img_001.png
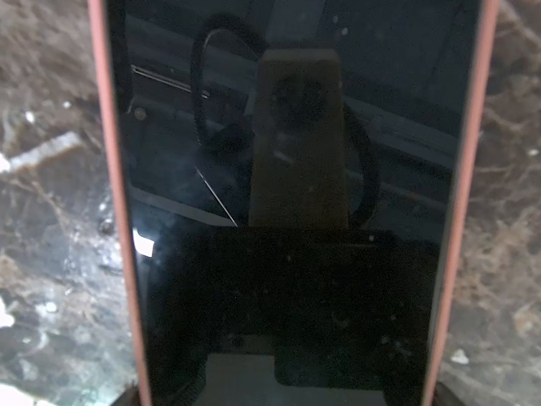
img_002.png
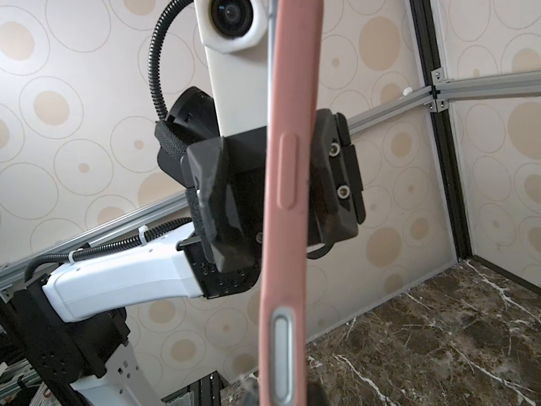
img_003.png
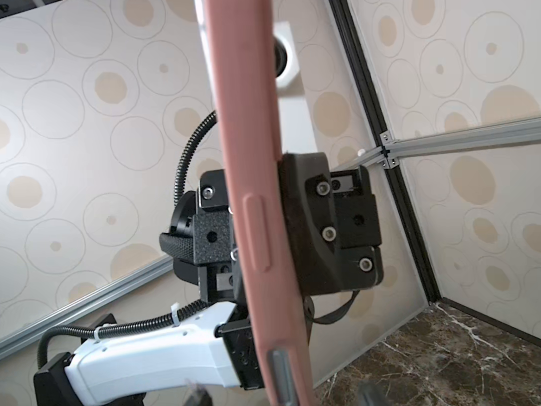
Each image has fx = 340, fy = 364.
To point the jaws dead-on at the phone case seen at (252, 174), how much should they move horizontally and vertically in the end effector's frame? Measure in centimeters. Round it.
1 cm left, 6 cm up.

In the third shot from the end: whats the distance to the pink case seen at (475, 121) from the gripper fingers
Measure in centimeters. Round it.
8 cm.

